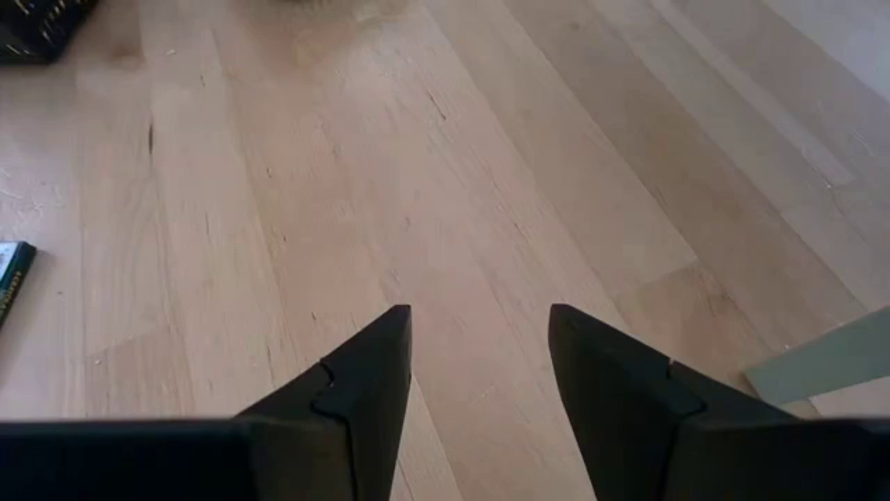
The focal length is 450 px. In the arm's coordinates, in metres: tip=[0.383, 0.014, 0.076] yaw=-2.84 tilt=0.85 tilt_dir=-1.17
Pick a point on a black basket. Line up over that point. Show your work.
Black basket: pixel (29, 42)
Going straight down, the gripper lands at: (492, 393)
Offset right in the image ~ -0.287 m
Offset up in the image ~ 0.216 m
Image right, in the arm's axes = (cos(yaw), sin(yaw)) = (cos(-2.84), sin(-2.84)) = (-0.955, -0.297)
Image up, in the arm's axes = (-sin(yaw), cos(yaw)) = (0.297, -0.955)
Move = offset right * image right + offset up * image up = -0.287 * (-0.955, -0.297) + 0.216 * (0.297, -0.955) = (0.338, -0.121) m
Goal = tip + move = (0.383, 0.014) + (0.338, -0.121) = (0.721, -0.107) m
Length of the move = sqrt(0.338**2 + (-0.121)**2) = 0.359 m
Lined up before moving (within 0.02 m)? 0.359 >= 0.02, so no
